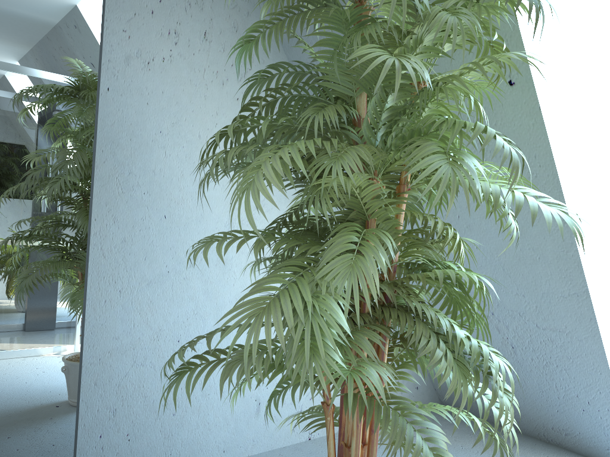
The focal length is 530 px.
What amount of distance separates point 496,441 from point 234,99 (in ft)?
5.48

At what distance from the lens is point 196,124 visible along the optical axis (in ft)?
7.26

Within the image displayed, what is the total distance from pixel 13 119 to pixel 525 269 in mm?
2056

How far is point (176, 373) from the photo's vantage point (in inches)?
50.9

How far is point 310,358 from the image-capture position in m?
0.98

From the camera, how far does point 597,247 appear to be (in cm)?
213

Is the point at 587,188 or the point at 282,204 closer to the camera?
the point at 587,188

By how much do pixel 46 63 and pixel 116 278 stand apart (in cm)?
81

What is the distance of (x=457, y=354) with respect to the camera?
1222 mm

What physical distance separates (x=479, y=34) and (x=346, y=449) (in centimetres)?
108

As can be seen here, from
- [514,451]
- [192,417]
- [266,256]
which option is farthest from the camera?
[514,451]

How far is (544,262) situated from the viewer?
85.0 inches

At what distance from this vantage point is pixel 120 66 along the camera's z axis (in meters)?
2.00

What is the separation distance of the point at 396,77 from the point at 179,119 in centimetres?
141

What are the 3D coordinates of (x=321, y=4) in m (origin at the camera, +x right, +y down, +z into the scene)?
(0.05, -0.60, 1.41)

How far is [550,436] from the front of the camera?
279 centimetres

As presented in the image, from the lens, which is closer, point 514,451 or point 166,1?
point 166,1

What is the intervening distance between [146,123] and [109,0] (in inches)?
18.2

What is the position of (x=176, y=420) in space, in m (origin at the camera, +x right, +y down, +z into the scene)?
(-0.54, 0.80, 2.20)

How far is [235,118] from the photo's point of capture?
4.56 ft

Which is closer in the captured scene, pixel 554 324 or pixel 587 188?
pixel 587 188

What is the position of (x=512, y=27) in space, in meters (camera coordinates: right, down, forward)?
(0.67, -0.65, 1.70)

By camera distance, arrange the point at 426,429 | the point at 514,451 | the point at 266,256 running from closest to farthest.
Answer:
the point at 426,429, the point at 266,256, the point at 514,451
